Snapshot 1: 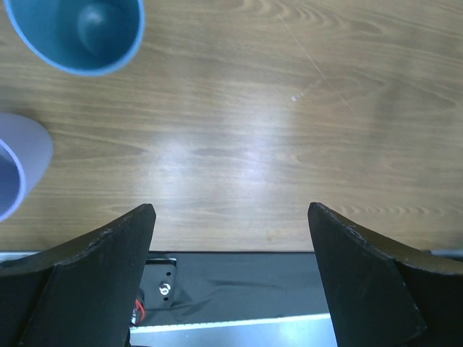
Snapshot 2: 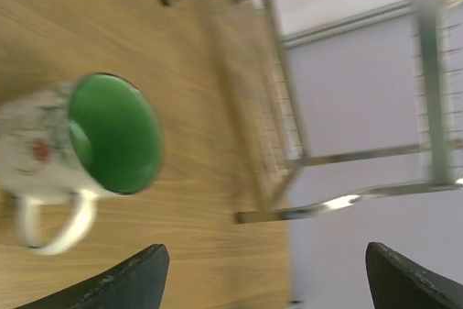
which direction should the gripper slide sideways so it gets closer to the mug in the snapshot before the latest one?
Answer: Left
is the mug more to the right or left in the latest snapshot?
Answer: Left
